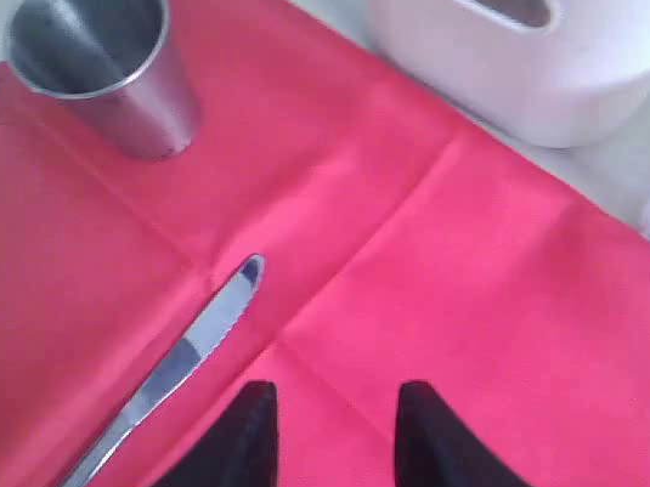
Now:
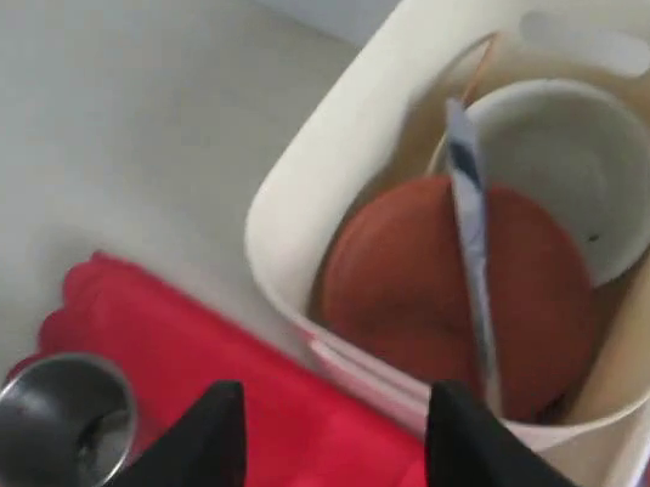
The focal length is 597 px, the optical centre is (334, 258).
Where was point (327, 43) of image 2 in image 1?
out of view
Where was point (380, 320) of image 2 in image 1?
out of view
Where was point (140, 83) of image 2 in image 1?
out of view
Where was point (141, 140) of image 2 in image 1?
out of view
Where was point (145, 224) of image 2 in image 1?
out of view
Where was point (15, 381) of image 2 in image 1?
out of view
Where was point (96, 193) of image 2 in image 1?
out of view
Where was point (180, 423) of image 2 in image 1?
on the gripper
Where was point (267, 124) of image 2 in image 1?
out of view
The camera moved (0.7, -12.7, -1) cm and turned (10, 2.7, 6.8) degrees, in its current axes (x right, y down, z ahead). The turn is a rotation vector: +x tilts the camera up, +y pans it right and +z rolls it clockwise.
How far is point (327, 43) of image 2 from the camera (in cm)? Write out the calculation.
Same point in image 1: out of view, so can't triangulate
Depth by eye ≈ 51.2 cm
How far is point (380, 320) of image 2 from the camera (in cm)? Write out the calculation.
Same point in image 1: out of view, so can't triangulate
Depth by eye ≈ 34.6 cm
